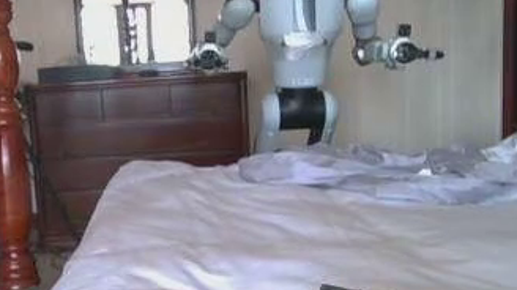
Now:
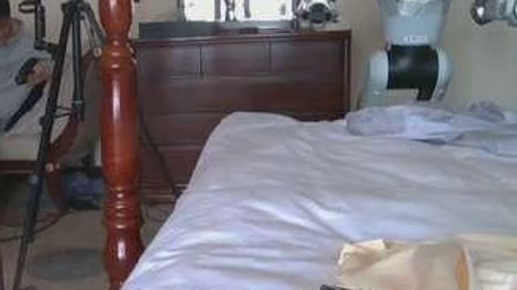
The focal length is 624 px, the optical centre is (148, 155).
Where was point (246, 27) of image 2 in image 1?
[146, 70]
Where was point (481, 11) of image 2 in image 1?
[361, 54]
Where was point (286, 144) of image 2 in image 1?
[178, 195]
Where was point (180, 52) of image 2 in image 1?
[81, 96]
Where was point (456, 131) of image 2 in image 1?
[339, 175]
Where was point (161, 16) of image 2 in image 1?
[62, 60]
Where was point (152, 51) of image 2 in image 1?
[52, 96]
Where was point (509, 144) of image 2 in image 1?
[387, 187]
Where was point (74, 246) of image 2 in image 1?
out of view
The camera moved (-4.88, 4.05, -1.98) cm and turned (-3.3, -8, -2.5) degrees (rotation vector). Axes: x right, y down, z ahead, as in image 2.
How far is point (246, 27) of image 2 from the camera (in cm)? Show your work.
Match in image 1: (146, 70)
Lens distortion: small
Without the rotation = (146, 70) rotated by (3.3, 8, 2.5) degrees = (239, 34)
Shift in x = 239 − 246 = -7 px, too small to triangulate
Estimated depth ≈ 356.4 cm
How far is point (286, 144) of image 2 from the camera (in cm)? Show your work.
Match in image 1: (178, 195)
Lens distortion: small
Without the rotation = (178, 195) rotated by (3.3, 8, 2.5) degrees = (265, 163)
Shift in x = 265 − 286 = -21 px
Pixels from centre = 265 − 148 = 117 px
Depth = (focal length × move right − pixels from centre × move ahead) ÷ shift = (624 × (-4.88) − 117 × (-1.98)) ÷ (-21) = (-3045.12 − (-231.66)) ÷ (-21) = -2813.46 ÷ (-21) = 134.0 cm
